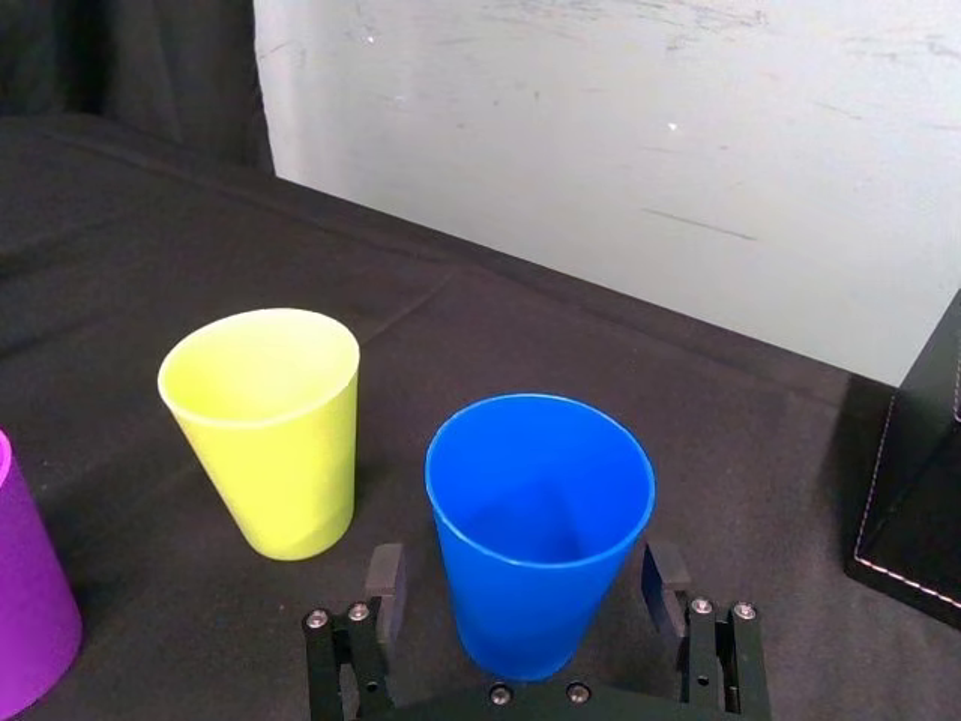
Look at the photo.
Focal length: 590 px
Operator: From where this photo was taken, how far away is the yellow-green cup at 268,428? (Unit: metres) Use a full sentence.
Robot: The yellow-green cup at 268,428 is at a depth of 0.174m.
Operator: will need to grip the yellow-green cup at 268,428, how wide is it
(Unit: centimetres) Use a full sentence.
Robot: The width of the yellow-green cup at 268,428 is 5.5cm.
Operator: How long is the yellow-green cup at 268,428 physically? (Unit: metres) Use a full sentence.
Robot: The actual length of the yellow-green cup at 268,428 is close to 0.092m.
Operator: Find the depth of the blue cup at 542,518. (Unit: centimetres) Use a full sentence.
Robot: Seen from the camera, the blue cup at 542,518 lies at a depth of 21.2cm.
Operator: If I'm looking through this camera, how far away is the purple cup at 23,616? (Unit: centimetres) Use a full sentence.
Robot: The distance from the camera to the purple cup at 23,616 is 16.9cm.
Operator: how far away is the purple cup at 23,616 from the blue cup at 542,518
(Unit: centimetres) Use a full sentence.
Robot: Measured in 3D, the distance from the blue cup at 542,518 to the purple cup at 23,616 is 16.0cm.
